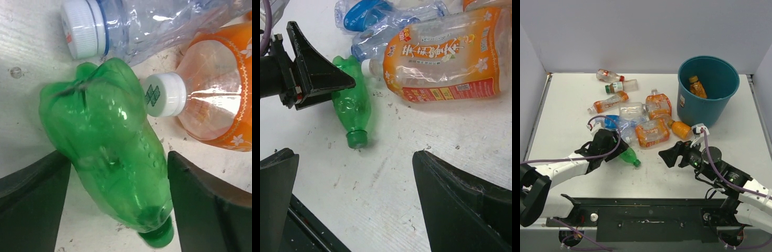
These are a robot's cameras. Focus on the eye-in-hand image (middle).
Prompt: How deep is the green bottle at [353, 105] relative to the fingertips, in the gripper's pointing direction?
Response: 16.6cm

